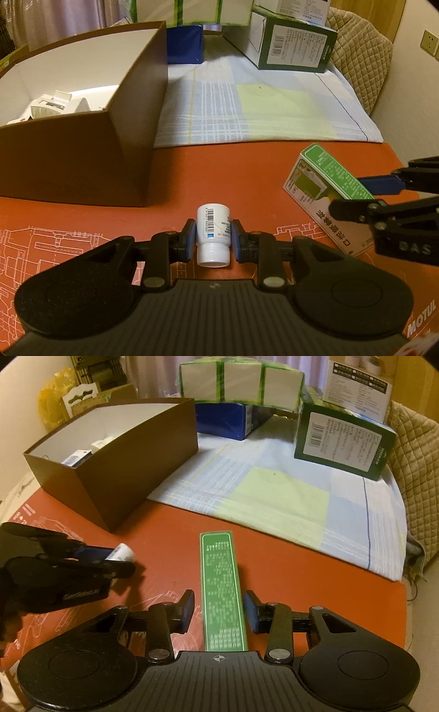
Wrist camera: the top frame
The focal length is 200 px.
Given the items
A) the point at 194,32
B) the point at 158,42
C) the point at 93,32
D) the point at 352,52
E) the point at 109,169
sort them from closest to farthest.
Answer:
the point at 109,169
the point at 158,42
the point at 93,32
the point at 194,32
the point at 352,52

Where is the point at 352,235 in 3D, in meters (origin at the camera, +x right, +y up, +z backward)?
(0.127, -0.056, -0.152)

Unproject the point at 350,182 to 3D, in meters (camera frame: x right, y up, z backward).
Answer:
(0.125, -0.007, -0.157)

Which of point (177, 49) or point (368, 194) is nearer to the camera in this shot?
point (368, 194)

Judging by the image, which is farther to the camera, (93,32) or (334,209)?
(93,32)

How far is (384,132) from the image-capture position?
26.53 inches

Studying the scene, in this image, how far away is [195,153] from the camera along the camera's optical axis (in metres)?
0.24

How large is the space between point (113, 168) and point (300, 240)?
0.13 meters

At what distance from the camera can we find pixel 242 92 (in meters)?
0.33

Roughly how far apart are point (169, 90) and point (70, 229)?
25.6 centimetres

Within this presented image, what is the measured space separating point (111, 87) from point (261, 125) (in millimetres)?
275

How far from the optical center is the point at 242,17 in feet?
1.11

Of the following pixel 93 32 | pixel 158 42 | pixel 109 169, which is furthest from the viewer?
pixel 93 32

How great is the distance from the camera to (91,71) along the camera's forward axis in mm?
288

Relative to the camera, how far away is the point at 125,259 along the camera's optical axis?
76mm

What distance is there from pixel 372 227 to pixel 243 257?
86mm

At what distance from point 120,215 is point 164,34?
0.822 ft

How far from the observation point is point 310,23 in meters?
0.32

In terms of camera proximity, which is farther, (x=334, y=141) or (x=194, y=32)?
(x=194, y=32)

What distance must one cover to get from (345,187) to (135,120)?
7.36 inches

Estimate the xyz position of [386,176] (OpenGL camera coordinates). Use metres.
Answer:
(0.163, -0.002, -0.144)

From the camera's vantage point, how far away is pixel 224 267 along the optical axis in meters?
0.16

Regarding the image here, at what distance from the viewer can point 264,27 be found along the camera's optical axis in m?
0.32
